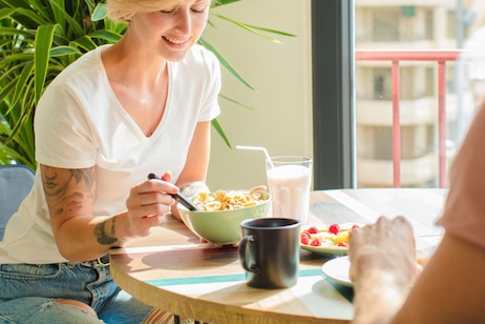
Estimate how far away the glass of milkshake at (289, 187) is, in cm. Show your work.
Edge pixels: (302, 156), (302, 225)
Real size ≈ 13.1 cm
Size in the image = 225 − 156 = 69 px
Focal length ≈ 770 px
Depth = focal length × real size / size in the image = 770 × 13.1 / 69 = 146.2 cm
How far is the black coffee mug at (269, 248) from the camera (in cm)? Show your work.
Edge pixels: (269, 217), (269, 289)
Real size ≈ 10.7 cm
Size in the image = 289 − 217 = 72 px
Depth = focal length × real size / size in the image = 770 × 10.7 / 72 = 114.4 cm
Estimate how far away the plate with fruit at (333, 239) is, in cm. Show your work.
Edge pixels: (300, 244), (359, 226)
Real size ≈ 11.1 cm
Size in the image = √((359 − 300)² + (244 − 226)²) = 62 px
Depth = focal length × real size / size in the image = 770 × 11.1 / 62 = 137.9 cm
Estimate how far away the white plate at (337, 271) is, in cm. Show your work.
Edge pixels: (321, 269), (350, 269)
Real size ≈ 4.5 cm
Size in the image = 350 − 321 = 29 px
Depth = focal length × real size / size in the image = 770 × 4.5 / 29 = 119.5 cm
